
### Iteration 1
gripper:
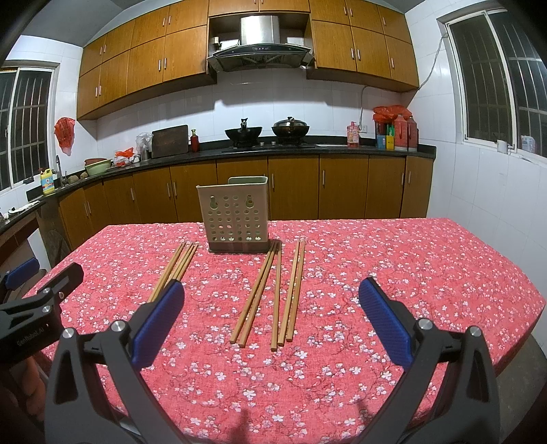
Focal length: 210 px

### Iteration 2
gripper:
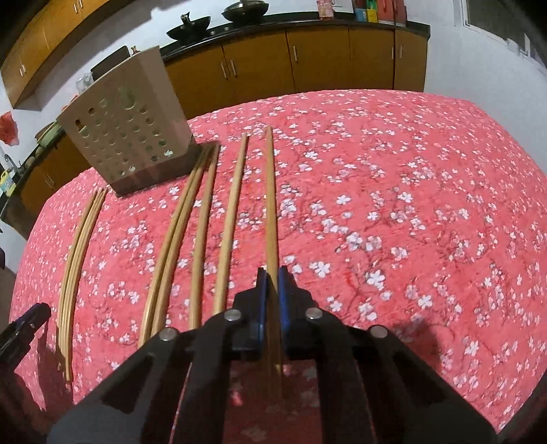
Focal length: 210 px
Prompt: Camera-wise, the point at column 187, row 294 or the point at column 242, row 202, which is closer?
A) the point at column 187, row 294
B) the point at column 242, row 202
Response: A)

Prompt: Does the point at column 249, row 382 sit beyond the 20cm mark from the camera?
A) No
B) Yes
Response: A)

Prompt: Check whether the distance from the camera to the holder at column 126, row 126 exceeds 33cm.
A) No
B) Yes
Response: A)

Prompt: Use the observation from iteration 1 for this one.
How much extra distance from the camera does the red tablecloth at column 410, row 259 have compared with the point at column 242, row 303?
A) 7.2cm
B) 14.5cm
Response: A)

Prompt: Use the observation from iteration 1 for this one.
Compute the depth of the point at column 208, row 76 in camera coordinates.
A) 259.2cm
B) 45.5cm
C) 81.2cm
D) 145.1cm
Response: D)

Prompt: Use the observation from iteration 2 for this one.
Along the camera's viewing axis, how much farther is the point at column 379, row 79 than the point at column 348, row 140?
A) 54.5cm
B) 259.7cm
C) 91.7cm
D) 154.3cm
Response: C)

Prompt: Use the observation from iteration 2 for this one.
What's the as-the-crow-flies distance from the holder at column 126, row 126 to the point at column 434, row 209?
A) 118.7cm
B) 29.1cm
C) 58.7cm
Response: B)

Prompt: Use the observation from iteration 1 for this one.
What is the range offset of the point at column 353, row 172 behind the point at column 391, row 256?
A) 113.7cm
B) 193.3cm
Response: A)

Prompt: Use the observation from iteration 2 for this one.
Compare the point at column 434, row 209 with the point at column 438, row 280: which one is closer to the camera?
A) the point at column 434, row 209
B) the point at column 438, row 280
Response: B)

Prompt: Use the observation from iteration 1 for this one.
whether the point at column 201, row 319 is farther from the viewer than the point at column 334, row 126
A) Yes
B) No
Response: B)

